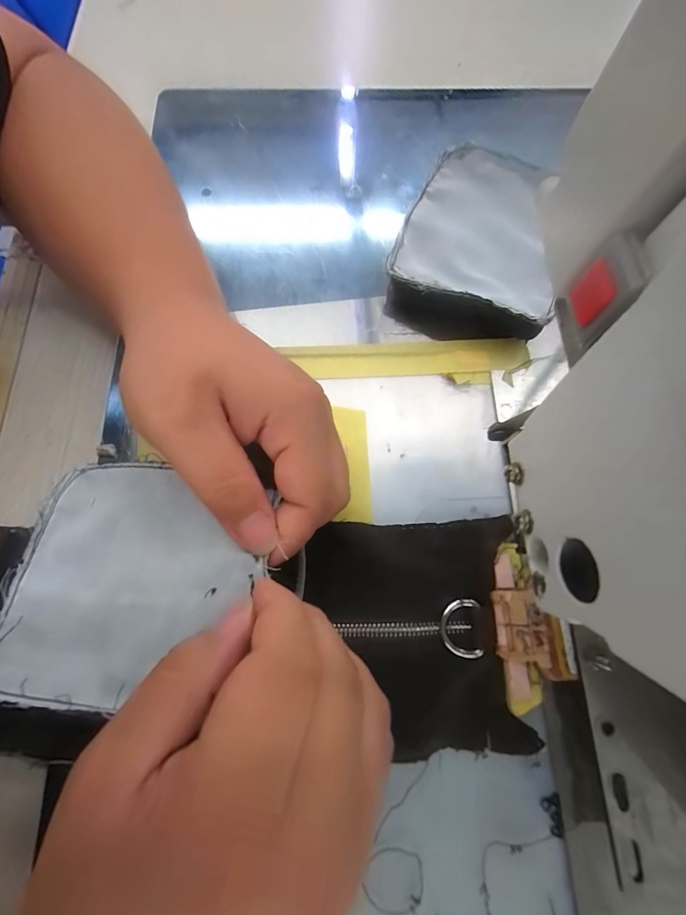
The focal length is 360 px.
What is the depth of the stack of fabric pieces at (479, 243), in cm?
25.7
